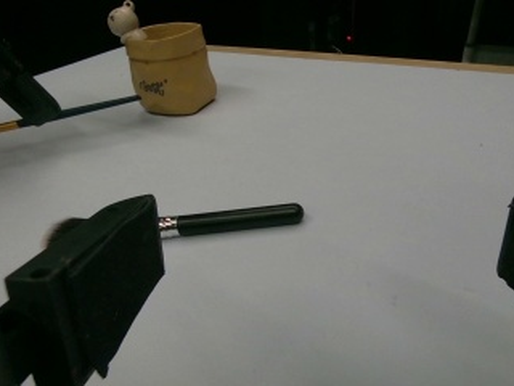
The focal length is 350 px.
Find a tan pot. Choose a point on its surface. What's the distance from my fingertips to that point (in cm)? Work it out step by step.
Where the fingertips would meet: pixel (325, 213), depth ≈ 11.2 cm
Tan pot: pixel (172, 76), depth ≈ 33.5 cm
Forward = object depth − fingertip depth = 33.5 − 11.2 = 22.3 cm
Right of the fingertips ≈ -13.0 cm
Down from the fingertips ≈ -11.9 cm
Straight-line distance = √(forward² + right² + down²) = √(22.3² + (-13.0)² + (-11.9)²) = 28.4 cm
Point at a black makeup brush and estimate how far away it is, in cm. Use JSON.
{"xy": [187, 225], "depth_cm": 20.2}
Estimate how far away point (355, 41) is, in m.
1.970
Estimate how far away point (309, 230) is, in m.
0.203
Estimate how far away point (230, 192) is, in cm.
24.4
